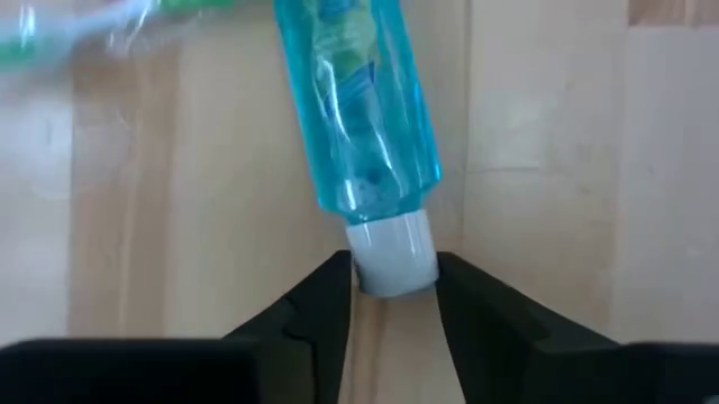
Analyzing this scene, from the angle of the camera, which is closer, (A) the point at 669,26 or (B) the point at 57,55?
(A) the point at 669,26

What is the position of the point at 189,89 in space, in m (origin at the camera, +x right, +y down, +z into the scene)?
(-0.057, -0.038, 0.121)

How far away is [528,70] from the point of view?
0.107m

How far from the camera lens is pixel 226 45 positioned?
11.9 centimetres

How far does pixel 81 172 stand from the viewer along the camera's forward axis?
5.01 inches

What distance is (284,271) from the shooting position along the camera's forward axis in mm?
119

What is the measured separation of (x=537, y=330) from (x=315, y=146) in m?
0.066

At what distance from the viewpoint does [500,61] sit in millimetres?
108

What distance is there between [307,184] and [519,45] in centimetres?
7.7

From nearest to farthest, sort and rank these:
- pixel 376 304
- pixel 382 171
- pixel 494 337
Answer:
pixel 494 337 → pixel 382 171 → pixel 376 304

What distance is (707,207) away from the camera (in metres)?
0.101

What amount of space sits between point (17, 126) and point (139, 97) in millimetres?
50

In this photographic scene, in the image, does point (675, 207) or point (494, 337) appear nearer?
point (494, 337)

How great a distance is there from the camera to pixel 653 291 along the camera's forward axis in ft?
0.341

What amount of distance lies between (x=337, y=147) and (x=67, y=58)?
10.9cm

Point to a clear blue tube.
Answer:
(354, 112)

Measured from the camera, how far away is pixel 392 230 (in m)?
0.094

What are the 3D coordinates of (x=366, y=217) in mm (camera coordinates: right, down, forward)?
(2, 4, 94)
